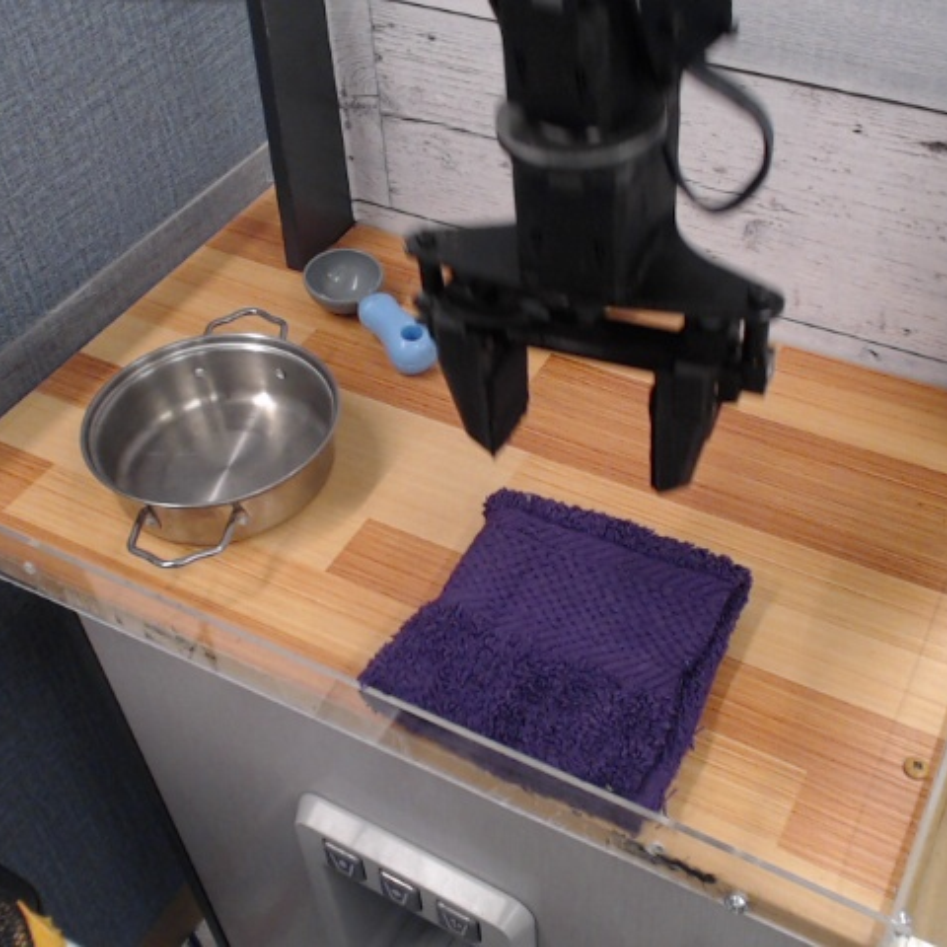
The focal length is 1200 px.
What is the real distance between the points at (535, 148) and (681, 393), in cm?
7.7
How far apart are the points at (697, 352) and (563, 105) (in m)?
0.074
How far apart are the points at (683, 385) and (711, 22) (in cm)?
8.8
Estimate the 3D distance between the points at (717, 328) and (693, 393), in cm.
1.8
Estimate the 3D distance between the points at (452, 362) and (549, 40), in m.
0.103
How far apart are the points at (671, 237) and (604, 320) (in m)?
0.028
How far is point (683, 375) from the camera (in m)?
0.307
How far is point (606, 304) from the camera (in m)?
0.304
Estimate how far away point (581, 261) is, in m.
0.298
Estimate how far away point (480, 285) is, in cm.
32.8
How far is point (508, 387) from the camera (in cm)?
35.7
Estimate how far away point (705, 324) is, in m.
0.311
